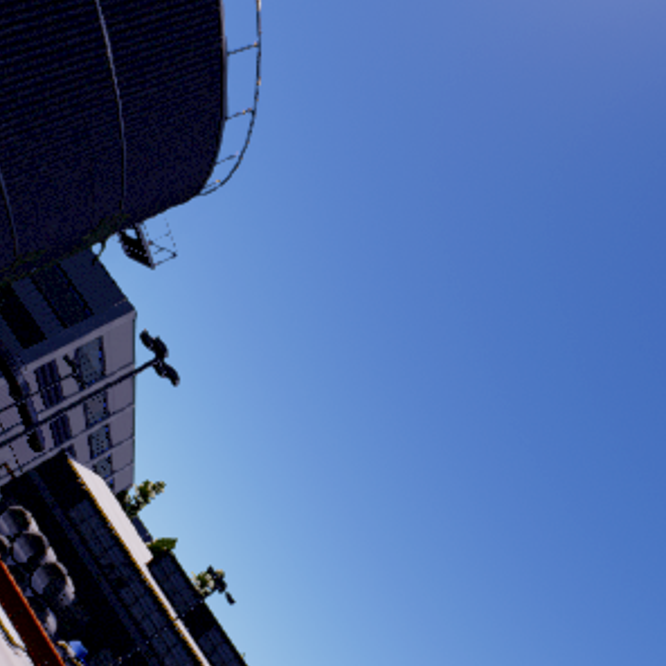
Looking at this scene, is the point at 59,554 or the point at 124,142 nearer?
the point at 124,142

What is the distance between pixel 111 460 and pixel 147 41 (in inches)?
2303

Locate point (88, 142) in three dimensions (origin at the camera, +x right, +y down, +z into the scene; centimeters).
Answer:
(-588, -457, 1737)

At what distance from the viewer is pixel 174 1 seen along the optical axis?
16.6 meters

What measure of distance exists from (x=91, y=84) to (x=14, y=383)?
30040 mm

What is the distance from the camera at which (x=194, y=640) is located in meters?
50.0

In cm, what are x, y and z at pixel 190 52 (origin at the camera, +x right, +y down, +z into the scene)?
(-349, -681, 1760)

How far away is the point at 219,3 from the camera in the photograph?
17286 millimetres

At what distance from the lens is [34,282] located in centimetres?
4609

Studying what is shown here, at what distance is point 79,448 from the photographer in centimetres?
6127

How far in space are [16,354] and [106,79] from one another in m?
31.2

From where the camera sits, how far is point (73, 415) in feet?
179

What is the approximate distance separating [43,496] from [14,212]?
36741mm

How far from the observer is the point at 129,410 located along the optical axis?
2397 inches

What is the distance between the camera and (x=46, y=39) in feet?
49.7

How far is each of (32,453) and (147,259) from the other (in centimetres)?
3484

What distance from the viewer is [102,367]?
167 feet

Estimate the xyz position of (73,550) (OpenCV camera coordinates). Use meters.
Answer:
(-17.45, 14.54, 48.02)

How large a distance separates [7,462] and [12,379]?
1491 centimetres
